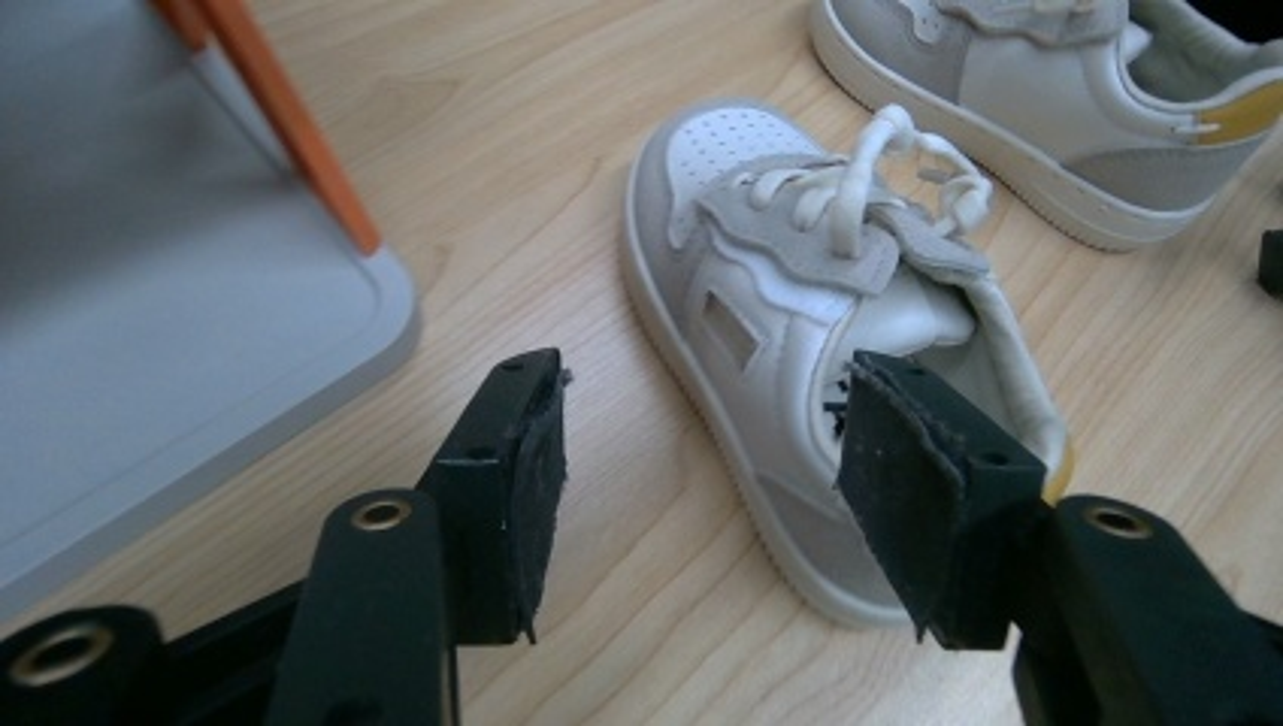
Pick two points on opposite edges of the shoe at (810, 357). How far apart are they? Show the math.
True size ≈ 7.6 cm
Edges: (705, 416), (985, 261)
Size in the image = √((985 − 705)² + (416 − 261)²) = 320 px
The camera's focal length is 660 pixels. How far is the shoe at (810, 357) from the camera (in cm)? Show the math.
Distance = focal length × true size ÷ size in the image = 660 × 7.6 ÷ 320 = 15.7 cm
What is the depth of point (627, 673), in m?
0.16
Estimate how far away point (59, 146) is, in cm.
20.2
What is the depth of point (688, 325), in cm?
17.4
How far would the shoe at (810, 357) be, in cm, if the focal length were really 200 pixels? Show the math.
Distance = focal length × true size ÷ size in the image = 200 × 7.6 ÷ 320 = 4.8 cm
